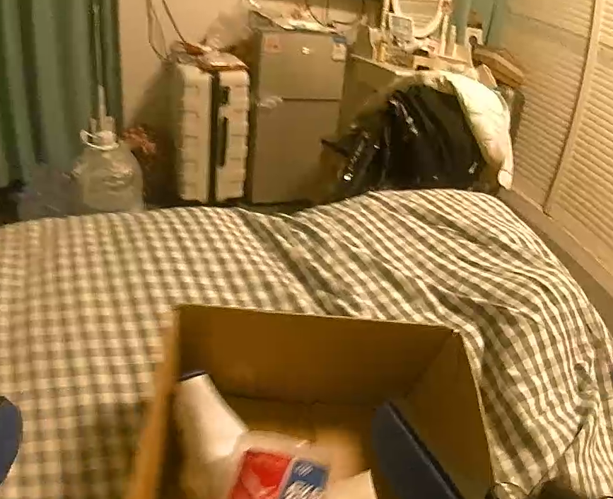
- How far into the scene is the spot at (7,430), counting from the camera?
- 0.081 meters
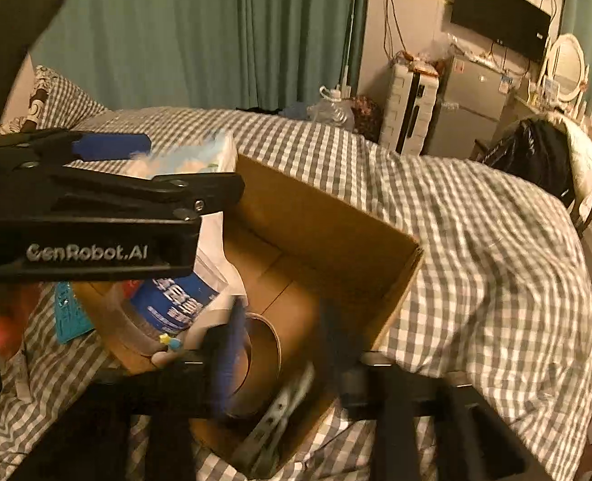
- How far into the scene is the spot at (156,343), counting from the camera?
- 0.168 meters
